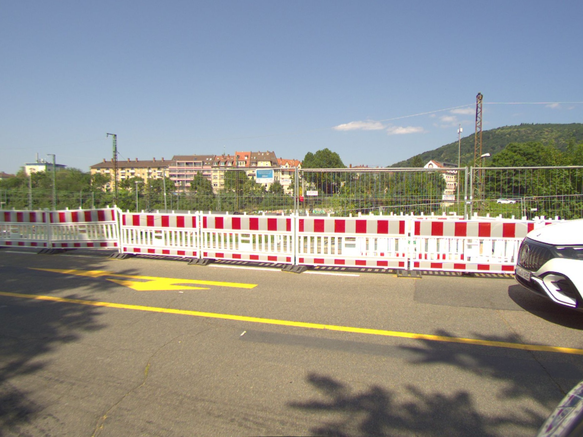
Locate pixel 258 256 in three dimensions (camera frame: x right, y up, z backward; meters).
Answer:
(-0.68, -0.74, -7.40)

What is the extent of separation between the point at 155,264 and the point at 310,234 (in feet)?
11.1

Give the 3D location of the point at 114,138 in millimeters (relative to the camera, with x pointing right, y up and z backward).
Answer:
(-26055, 11299, -52898)

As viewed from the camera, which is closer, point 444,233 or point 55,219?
point 444,233

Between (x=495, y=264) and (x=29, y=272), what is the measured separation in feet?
28.8

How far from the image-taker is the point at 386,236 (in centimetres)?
717

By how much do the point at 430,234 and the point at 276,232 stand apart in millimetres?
3007

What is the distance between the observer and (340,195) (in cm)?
2819

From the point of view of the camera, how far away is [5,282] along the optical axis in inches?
246

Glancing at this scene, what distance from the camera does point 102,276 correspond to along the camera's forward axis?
662 centimetres

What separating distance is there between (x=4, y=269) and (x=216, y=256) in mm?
4183

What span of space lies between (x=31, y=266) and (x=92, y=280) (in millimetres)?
2272

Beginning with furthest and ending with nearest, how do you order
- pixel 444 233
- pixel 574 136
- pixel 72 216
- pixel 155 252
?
pixel 574 136
pixel 72 216
pixel 155 252
pixel 444 233

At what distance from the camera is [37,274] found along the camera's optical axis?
22.4 ft

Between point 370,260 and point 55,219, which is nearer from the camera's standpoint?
point 370,260

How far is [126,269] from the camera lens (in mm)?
7266

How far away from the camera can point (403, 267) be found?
23.4 ft

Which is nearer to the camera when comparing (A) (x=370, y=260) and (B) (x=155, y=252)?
(A) (x=370, y=260)

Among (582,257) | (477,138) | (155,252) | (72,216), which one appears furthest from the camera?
(477,138)

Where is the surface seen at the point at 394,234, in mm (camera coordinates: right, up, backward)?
(2043, -304, -7187)

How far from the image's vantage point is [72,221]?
28.8 ft

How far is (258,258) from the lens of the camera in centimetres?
739

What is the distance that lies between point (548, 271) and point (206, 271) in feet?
18.0
